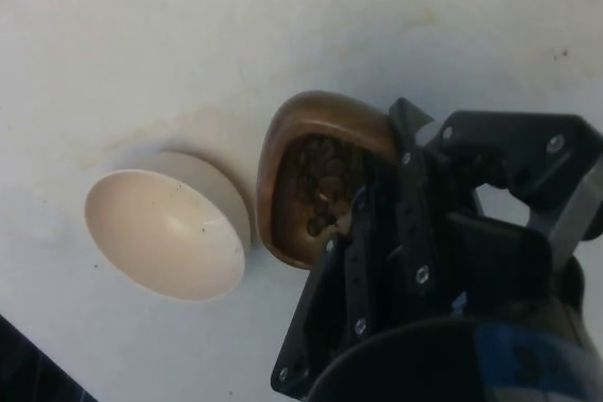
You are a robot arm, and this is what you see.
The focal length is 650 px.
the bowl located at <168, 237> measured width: 115 millimeters.
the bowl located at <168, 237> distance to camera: 501 millimeters.
